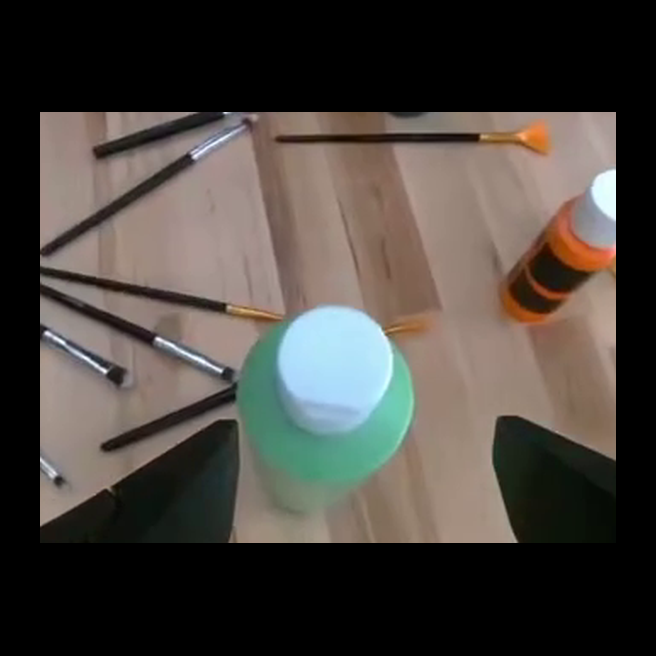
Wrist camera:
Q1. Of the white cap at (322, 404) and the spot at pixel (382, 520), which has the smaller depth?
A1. white cap at (322, 404)

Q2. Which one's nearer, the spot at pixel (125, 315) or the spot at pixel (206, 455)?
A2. spot at pixel (206, 455)

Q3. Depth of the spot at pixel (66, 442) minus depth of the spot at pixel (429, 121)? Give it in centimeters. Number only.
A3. -9.3

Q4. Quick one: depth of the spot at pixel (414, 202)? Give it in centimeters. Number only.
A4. 34.2

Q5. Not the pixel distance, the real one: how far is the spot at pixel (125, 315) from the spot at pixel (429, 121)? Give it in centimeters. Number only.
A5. 23.0

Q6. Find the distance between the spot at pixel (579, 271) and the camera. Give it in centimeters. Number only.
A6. 26.0

